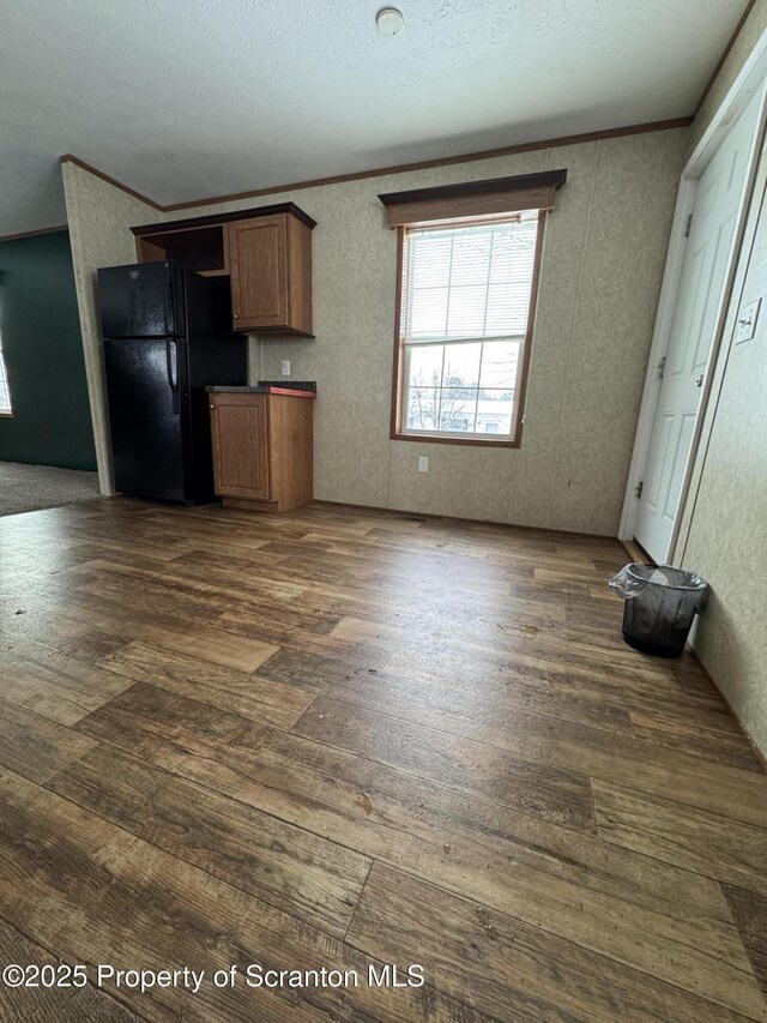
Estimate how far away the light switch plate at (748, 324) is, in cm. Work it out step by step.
Endpoints: (760, 298), (735, 345)
Actual span ≈ 17.4 cm
Span in the image = sqrt((760 - 735)^2 + (345 - 298)^2) = 53 px
Focal length ≈ 400 px
Depth = focal length * actual span / span in the image = 400 * 17.4 / 53 = 131.3 cm
